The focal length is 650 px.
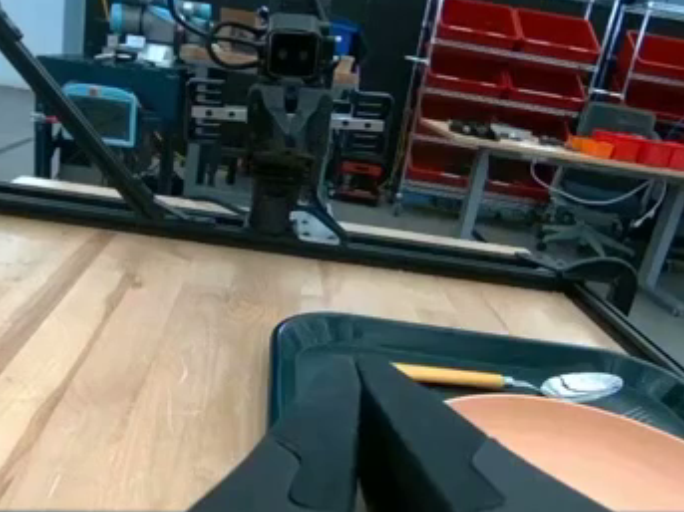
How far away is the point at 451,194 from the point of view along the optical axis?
376.0 cm

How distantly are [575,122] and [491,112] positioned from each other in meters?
0.454

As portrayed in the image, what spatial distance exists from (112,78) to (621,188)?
9.106 ft

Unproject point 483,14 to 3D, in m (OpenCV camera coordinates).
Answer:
(0.775, -1.337, 3.680)

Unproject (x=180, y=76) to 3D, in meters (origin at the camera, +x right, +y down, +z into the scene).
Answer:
(-0.596, -0.658, 2.342)

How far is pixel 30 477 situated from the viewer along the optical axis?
318 mm

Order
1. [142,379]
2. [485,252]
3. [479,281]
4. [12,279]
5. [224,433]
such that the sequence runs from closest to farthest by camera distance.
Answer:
[224,433] → [142,379] → [12,279] → [479,281] → [485,252]

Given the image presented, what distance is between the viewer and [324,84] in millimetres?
586

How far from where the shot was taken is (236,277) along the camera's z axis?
63.7 cm

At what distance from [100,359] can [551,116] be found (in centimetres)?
361.4

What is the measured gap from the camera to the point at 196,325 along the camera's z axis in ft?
1.707

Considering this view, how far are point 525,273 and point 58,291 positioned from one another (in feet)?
1.694

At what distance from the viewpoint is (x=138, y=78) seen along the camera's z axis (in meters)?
2.368

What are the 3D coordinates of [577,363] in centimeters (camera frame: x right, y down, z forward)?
(19.7, 9.1, 56.3)

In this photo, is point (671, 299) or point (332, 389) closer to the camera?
point (332, 389)

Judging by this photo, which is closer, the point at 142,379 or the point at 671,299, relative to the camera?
the point at 142,379

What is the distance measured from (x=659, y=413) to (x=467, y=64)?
3.445 m

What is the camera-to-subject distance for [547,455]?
1.356 feet

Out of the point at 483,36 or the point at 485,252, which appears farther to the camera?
the point at 483,36

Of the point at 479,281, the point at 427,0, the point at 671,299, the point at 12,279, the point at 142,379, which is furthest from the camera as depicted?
the point at 427,0

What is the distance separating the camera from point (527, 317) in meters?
0.683

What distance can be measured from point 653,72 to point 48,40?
379.6 cm

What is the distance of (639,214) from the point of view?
372.9 centimetres
